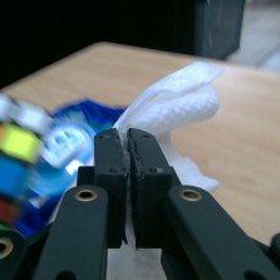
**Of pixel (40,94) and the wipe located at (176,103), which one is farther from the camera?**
pixel (40,94)

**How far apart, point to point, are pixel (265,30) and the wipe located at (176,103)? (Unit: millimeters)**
2641

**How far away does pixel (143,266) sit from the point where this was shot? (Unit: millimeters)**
88

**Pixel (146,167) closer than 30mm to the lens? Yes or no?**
no

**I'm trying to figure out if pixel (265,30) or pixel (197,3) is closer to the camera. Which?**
pixel (197,3)

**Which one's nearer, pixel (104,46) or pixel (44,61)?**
pixel (104,46)

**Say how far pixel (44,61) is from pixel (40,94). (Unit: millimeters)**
792

